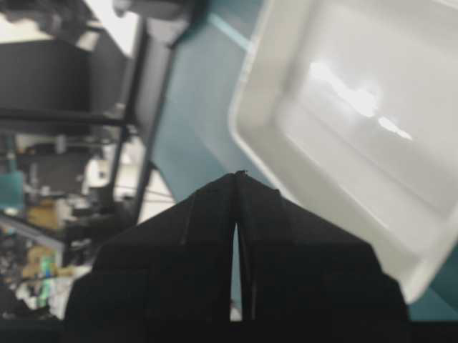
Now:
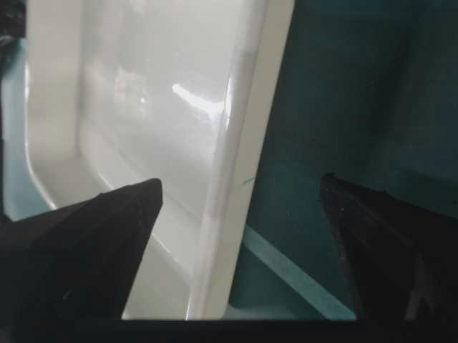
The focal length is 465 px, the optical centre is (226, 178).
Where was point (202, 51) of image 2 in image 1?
[453, 66]
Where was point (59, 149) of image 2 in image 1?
[258, 118]
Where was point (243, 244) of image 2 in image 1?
out of view
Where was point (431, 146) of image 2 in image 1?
out of view
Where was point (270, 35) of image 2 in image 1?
out of view
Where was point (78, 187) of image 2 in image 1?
[281, 152]
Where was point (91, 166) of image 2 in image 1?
[288, 136]
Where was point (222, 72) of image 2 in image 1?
out of view
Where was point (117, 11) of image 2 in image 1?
[353, 16]
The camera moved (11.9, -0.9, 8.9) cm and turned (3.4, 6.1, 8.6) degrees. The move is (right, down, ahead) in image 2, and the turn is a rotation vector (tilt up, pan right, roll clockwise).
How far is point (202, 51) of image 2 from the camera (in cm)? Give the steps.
Same point in image 1: (453, 66)
Lens distortion: small
Corrected for the turn = (453, 66) rotated by (-3.4, -6.1, -8.6) degrees = (376, 72)
Disparity in x = 376 - 202 = 174 px
Pixels from centre = 376 - 226 = 150 px
Depth = (focal length × move right - pixels from centre × move ahead) / disparity = (465 × 11.9 - 150 × 8.9) / 174 = (5533.5 - 1335) / 174 = 4198.5 / 174 = 24.1 cm
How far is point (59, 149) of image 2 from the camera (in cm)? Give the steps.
Same point in image 1: (258, 118)
Lens distortion: small
Corrected for the turn = (258, 118) rotated by (-3.4, -6.1, -8.6) degrees = (201, 145)
Disparity in x = 201 - 59 = 142 px
Pixels from centre = 201 - 226 = -25 px
Depth = (focal length × move right - pixels from centre × move ahead) / disparity = (465 × 11.9 - (-25) × 8.9) / 142 = (5533.5 - (-222.5)) / 142 = 5756 / 142 = 40.5 cm
